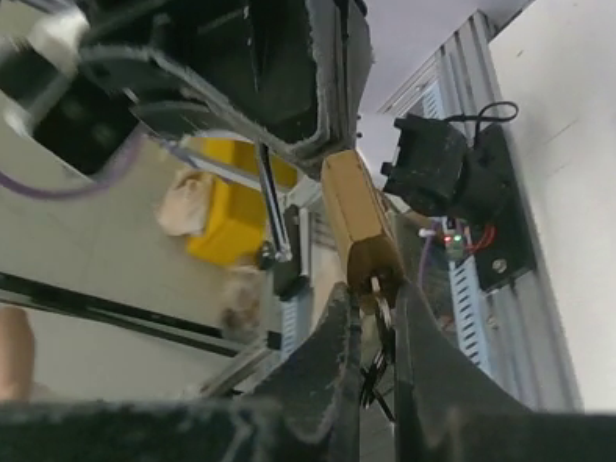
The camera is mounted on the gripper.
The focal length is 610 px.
- Hey, which is nearer the camera, point (469,127) or point (246,220)?
= point (469,127)
- point (219,256) vs point (557,219), which is further away
= point (219,256)
- What's the camera depth reading for point (233,342)? I need it in centimetres. Leave out the unit.
= 291.7
- For point (598,211) and point (230,30), whose distance to the camera is larger?
= point (598,211)
